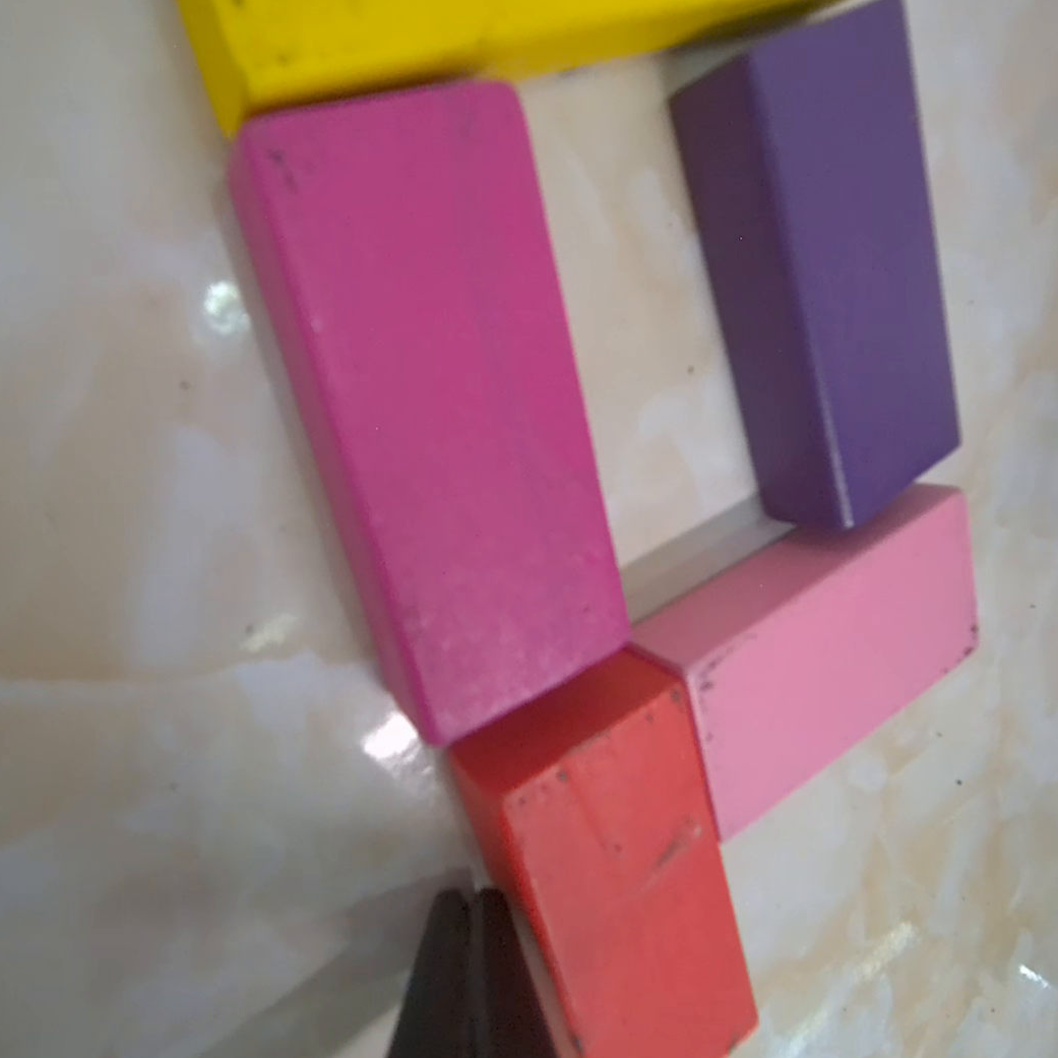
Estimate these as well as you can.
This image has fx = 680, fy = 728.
- Straight-line distance, the pink block at pixel (390, 201) to the short red block at pixel (579, 782)? No need to be exact.
- around 0.06 m
- The purple block at pixel (797, 125): how wide? No need to be exact.
- around 0.03 m
- Tell me the distance from the viewpoint to the pink block at pixel (390, 201). No need to be exact.
- around 0.06 m
- At what distance from the camera does the purple block at pixel (797, 125) appear? No need to be exact.
- around 0.08 m
- How far into the scene is the yellow block at pixel (309, 23), counting from the camera? No need to be exact.
- around 0.06 m
- How far into the scene is the short red block at pixel (579, 782), counting from the camera? No need to be exact.
- around 0.08 m
